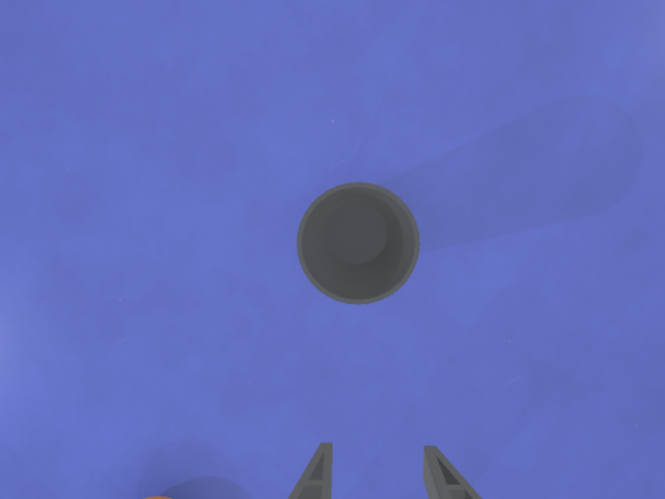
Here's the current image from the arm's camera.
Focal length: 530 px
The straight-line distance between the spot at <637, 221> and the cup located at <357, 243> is 21 cm.
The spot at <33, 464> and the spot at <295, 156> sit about 33 cm from each other.
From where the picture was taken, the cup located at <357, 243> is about 39 cm away.
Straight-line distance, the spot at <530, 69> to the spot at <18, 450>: 49 cm.
